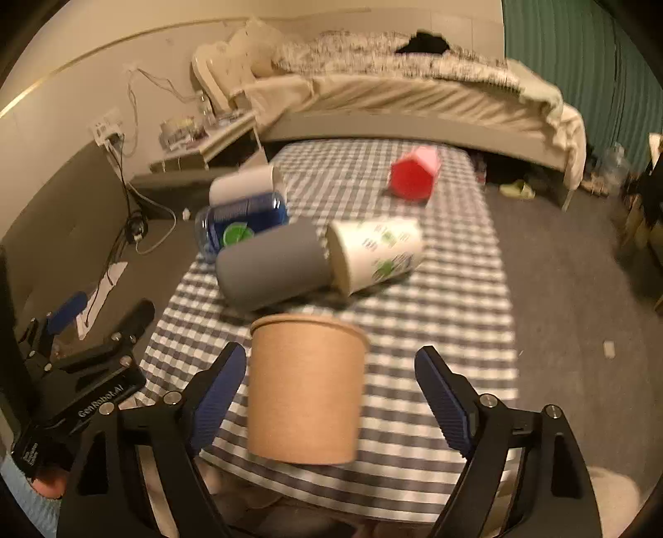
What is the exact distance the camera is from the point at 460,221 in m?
0.303

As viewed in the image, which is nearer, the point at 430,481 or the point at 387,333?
the point at 430,481

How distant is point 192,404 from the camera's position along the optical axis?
7.0 centimetres

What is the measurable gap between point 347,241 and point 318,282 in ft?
0.167

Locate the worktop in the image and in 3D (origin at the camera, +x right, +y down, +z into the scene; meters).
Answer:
(456, 289), at (0.129, 0.012, 0.243)

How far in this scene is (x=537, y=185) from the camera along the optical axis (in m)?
1.103

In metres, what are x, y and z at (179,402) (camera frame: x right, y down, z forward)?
(-0.053, 0.043, 0.070)

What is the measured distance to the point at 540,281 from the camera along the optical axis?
77.5cm

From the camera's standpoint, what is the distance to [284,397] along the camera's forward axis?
13.2 centimetres

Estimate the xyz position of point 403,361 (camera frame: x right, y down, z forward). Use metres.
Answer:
(0.063, 0.073, 0.207)

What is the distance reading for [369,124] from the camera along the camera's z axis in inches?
41.96

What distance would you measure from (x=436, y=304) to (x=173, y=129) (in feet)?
4.151

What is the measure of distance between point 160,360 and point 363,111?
4.130 feet

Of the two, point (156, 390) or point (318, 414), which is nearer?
point (318, 414)

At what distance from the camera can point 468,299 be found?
9.16 inches

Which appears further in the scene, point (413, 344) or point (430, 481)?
point (413, 344)

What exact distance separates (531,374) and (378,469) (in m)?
0.752

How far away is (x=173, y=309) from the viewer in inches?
10.86
